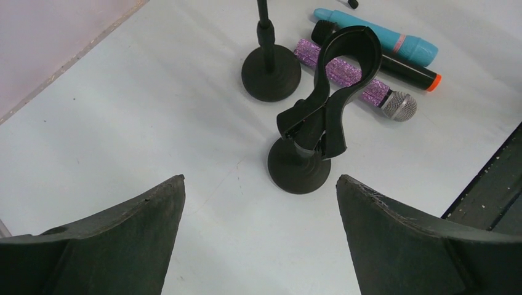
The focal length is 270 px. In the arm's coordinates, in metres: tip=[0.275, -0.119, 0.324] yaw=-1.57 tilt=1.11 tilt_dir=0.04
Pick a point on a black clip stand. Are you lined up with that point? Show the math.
Black clip stand: pixel (310, 144)
Spot straight below the gripper: (274, 202)
Error right in the image ≈ 0.033 m
Error up in the image ≈ 0.030 m
Image right, in the arm's axes = (cos(yaw), sin(yaw)) = (cos(-1.57), sin(-1.57)) = (0.001, -1.000)
Image up, in the arm's axes = (-sin(yaw), cos(yaw)) = (1.000, 0.001)
Move = error right × image right + error up × image up = 0.033 × (0.001, -1.000) + 0.030 × (1.000, 0.001) = (0.030, -0.033) m
Goal = tip + move = (0.275, -0.119) + (0.030, -0.033) = (0.305, -0.152) m
Length of the move = √(0.030² + (-0.033)²) = 0.045 m
Lined up (within 0.02 m)? 0.045 ≥ 0.02, so no
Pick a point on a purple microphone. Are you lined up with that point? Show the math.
Purple microphone: pixel (396, 102)
Spot straight below the gripper: (274, 202)
Error right in the image ≈ 0.206 m
Error up in the image ≈ 0.160 m
Image right, in the arm's axes = (cos(yaw), sin(yaw)) = (cos(-1.57), sin(-1.57)) = (0.001, -1.000)
Image up, in the arm's axes = (-sin(yaw), cos(yaw)) = (1.000, 0.001)
Move = error right × image right + error up × image up = 0.206 × (0.001, -1.000) + 0.160 × (1.000, 0.001) = (0.160, -0.206) m
Goal = tip + move = (0.275, -0.119) + (0.160, -0.206) = (0.435, -0.325) m
Length of the move = √(0.160² + (-0.206)²) = 0.261 m
Lined up (within 0.02 m)? 0.261 ≥ 0.02, so no
